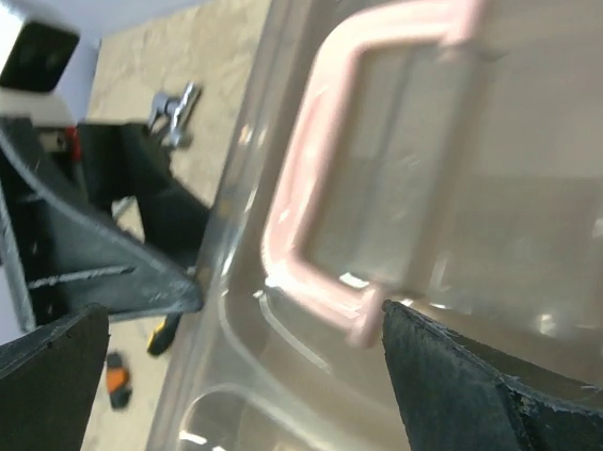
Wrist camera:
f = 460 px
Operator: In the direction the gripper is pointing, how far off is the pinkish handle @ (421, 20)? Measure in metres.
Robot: Roughly 0.063 metres ahead of the tips.
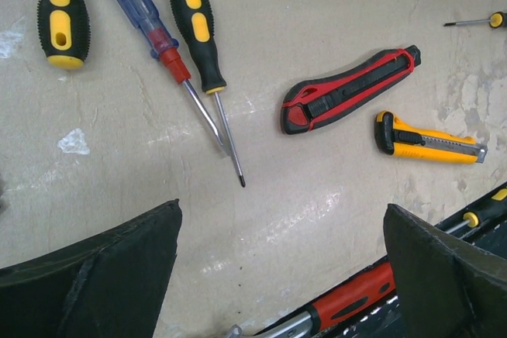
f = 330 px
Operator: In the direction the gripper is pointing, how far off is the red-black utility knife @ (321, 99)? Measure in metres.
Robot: Roughly 0.132 metres ahead of the tips.
